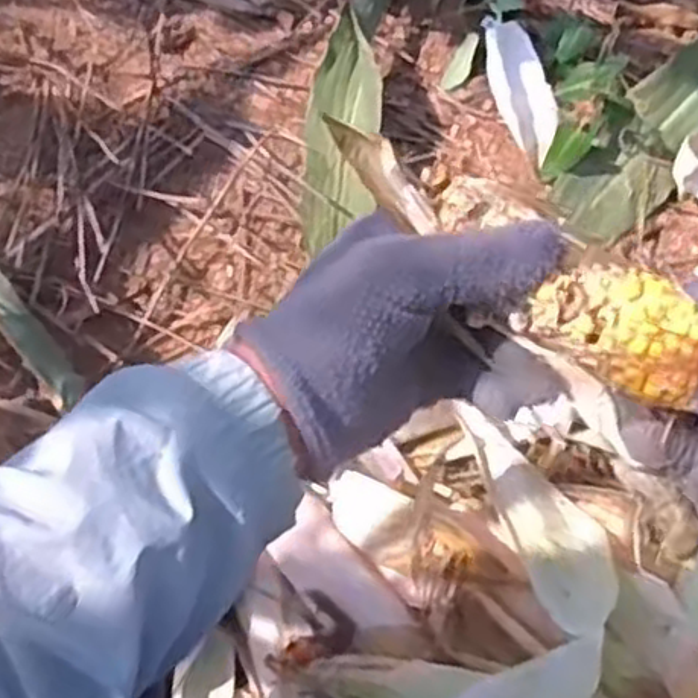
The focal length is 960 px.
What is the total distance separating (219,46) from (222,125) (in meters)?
0.108

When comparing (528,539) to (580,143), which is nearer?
(528,539)

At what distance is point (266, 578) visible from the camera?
0.751 meters

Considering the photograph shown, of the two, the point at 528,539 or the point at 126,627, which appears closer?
the point at 126,627

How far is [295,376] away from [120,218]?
573 mm

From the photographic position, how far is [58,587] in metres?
0.275

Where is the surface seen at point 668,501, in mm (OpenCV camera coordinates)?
(125, 59, 390)

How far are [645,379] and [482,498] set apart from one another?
440 mm

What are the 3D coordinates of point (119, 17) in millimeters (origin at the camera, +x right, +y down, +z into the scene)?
(-244, -351, 987)

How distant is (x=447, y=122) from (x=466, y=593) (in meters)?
0.494

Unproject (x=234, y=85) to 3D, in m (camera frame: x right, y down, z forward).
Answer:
(-0.117, -0.268, 0.957)

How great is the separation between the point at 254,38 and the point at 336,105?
0.450ft

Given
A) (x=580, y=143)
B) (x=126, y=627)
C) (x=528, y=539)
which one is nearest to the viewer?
(x=126, y=627)

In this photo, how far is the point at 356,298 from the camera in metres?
0.326

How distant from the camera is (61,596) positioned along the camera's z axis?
275mm

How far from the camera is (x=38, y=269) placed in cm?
79.5

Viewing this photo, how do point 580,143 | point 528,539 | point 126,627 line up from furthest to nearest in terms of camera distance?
point 580,143 > point 528,539 > point 126,627

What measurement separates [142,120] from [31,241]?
0.182 m

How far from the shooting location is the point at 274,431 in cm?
32.2

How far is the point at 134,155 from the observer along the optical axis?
0.874m

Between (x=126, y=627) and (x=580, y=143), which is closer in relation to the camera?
(x=126, y=627)

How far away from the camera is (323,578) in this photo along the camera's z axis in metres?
0.729

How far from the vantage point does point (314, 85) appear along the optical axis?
0.938 m
